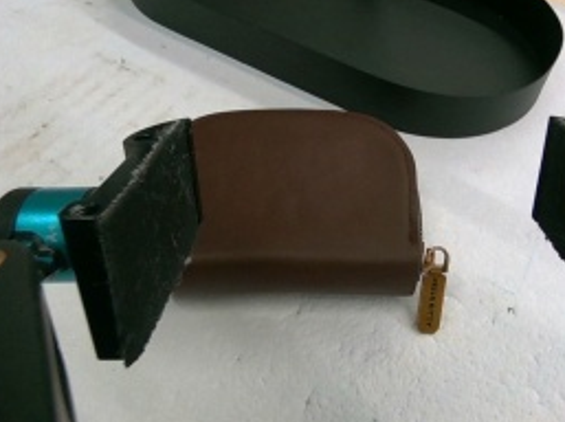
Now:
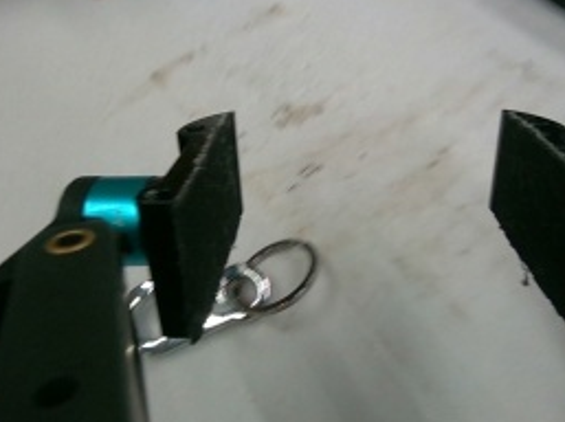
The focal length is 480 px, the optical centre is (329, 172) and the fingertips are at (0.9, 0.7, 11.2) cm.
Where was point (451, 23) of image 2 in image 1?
[70, 35]
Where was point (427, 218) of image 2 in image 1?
[23, 172]
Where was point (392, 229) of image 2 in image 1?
out of view
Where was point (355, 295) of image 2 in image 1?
out of view
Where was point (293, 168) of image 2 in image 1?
out of view
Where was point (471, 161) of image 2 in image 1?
[66, 129]
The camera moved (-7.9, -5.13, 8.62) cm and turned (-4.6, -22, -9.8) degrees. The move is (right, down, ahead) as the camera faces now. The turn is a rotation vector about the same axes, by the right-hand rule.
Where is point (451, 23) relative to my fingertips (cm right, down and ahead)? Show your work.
Match in image 1: (70, 35)
Lens distortion: small
Without the rotation = (70, 35) rotated by (4.6, 22, 9.8) degrees = (298, -15)
Parallax in x = 298 - 451 = -153 px
Pixels from centre = 298 - 329 = -31 px
Depth = (focal length * move right - pixels from centre * move ahead) / parallax = (480 * (-7.9) - (-31) * 8.62) / (-153) = (-3792 - (-267.22)) / (-153) = -3524.78 / (-153) = 23.0 cm
Right of the camera = (x - centre x) * depth / focal length = (451 - 329) * 23.0 / 480 = 5.8 cm
Down from the camera = (y - centre y) * depth / focal length = (23 - 172) * 23.0 / 480 = -7.1 cm
From the fingertips = (right, down, depth) - fingertips = (5.8, -7.1, 23.0) - (0.9, 0.7, 11.2) = (4.9, -7.8, 11.8) cm
Would the fingertips close on that exact spot? no
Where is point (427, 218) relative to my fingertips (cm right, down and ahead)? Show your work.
Match in image 1: (23, 172)
Lens distortion: small
Without the rotation = (23, 172) rotated by (4.6, 22, 9.8) degrees = (245, 105)
Parallax in x = 245 - 427 = -182 px
Pixels from centre = 245 - 329 = -84 px
Depth = (focal length * move right - pixels from centre * move ahead) / parallax = (480 * (-7.9) - (-84) * 8.62) / (-182) = (-3792 - (-724.08)) / (-182) = -3067.92 / (-182) = 16.9 cm
Right of the camera = (x - centre x) * depth / focal length = (427 - 329) * 16.9 / 480 = 3.5 cm
Down from the camera = (y - centre y) * depth / focal length = (218 - 172) * 16.9 / 480 = 1.6 cm
From the fingertips = (right, down, depth) - fingertips = (3.5, 1.6, 16.9) - (0.9, 0.7, 11.2) = (2.6, 0.9, 5.7) cm
Would the fingertips close on that exact spot? no
